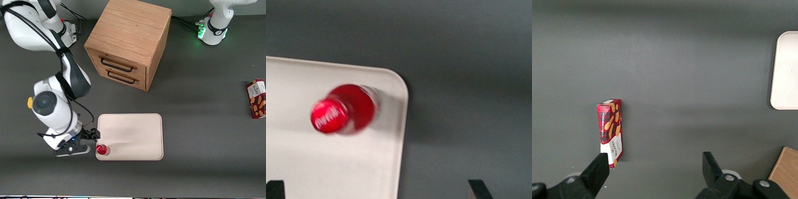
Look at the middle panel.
Q: What is the projected distance from the fingertips to the coke bottle at (343,112) along the approach direction, in inches?
A: approximately 3.1 inches
Q: Before approaching the coke bottle at (343,112), how far must I move horizontally and vertically to be lined up, in inches?
A: left by 1.0 inches / up by 0.8 inches
